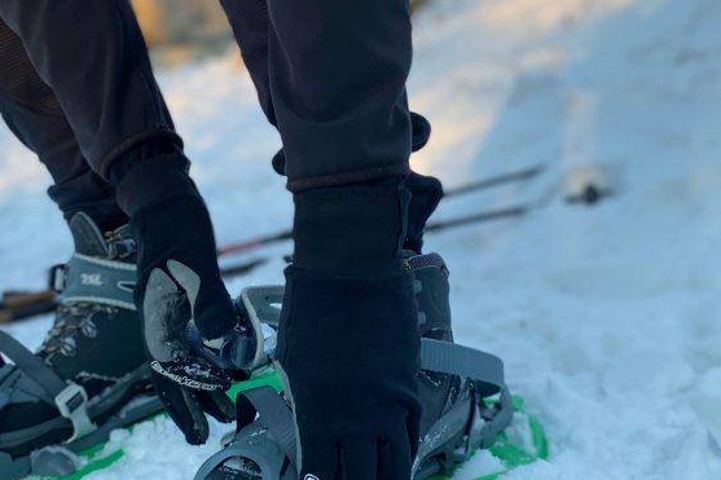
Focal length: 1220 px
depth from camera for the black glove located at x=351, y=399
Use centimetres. Looks like 86.7 centimetres.
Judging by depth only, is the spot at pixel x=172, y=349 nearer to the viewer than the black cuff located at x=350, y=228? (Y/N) N
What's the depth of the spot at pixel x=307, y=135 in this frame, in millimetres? The spot at pixel x=307, y=135 sits about 855 millimetres away.
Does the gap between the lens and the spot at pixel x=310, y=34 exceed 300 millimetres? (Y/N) Y
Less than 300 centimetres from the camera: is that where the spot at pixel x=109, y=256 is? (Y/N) Y
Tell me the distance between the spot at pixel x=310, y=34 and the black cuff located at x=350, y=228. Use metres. Roughly 0.136 metres.
